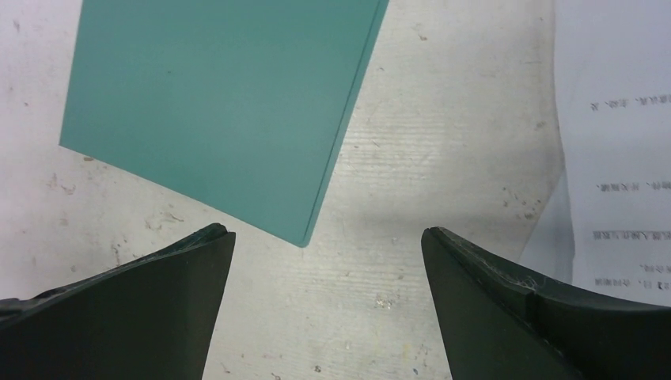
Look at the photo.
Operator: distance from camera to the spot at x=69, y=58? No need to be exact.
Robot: 31 centimetres
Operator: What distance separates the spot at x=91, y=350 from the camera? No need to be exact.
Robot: 6 centimetres
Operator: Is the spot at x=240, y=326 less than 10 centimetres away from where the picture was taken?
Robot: no
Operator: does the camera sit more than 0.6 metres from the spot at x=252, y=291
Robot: no
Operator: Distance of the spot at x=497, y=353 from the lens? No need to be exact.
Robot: 8 centimetres
